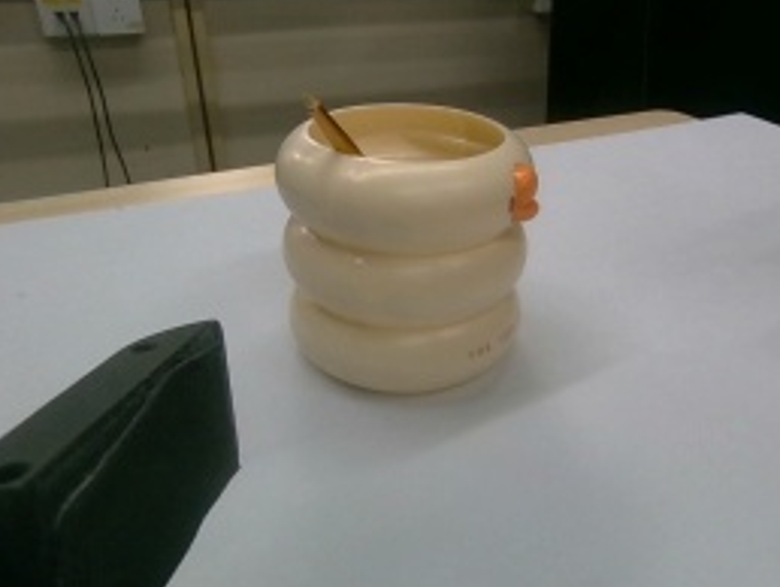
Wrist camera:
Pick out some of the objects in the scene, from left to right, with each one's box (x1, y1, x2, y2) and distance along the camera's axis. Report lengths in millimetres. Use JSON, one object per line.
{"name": "cream ribbed cup", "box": [275, 103, 532, 393], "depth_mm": 239}
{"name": "wooden stick", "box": [305, 97, 363, 157], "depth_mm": 220}

